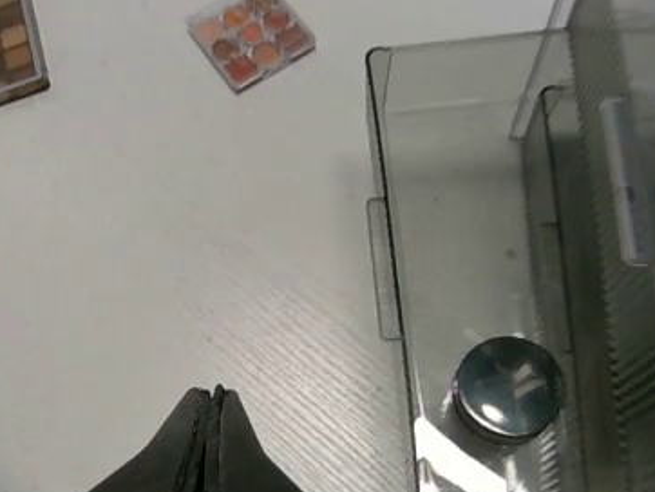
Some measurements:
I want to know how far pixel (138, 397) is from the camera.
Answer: 41 centimeters
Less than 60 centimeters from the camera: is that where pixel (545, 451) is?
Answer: yes
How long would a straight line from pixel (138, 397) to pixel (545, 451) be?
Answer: 23 centimeters
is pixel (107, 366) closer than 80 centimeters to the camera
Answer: yes
